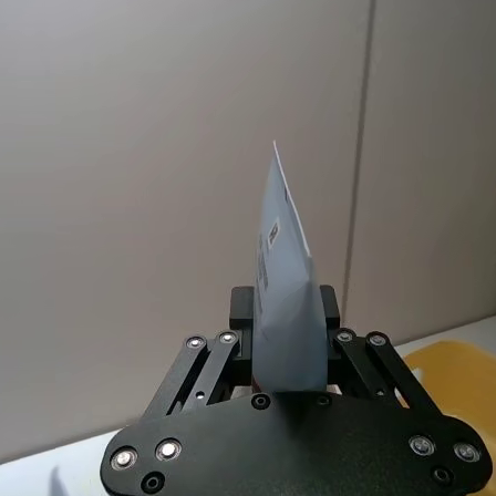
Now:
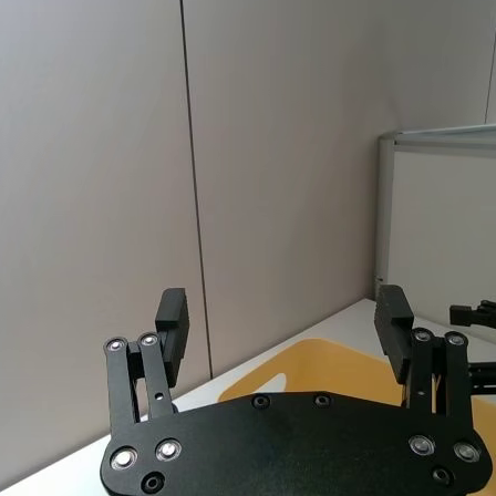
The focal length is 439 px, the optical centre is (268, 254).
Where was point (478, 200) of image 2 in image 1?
out of view
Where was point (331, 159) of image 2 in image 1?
[493, 165]
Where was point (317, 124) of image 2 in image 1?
[484, 127]
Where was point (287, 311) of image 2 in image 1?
[420, 312]
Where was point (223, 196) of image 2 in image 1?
[380, 190]
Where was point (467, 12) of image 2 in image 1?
out of view
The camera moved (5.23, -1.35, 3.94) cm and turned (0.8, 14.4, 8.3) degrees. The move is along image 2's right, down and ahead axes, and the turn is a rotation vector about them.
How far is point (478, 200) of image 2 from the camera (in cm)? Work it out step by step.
Match in image 1: out of view, so can't triangulate
Depth by eye: about 75.3 cm
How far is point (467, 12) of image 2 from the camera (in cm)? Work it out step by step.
Match in image 1: out of view, so can't triangulate
Depth by eye: about 93.7 cm
